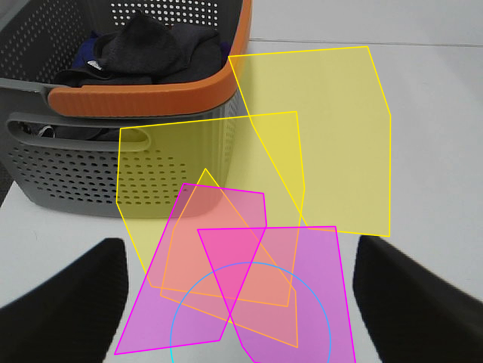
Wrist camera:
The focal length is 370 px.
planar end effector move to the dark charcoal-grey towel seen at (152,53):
Left 3.9 in, up 1.5 in
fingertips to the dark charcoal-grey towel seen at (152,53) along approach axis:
14.3 in
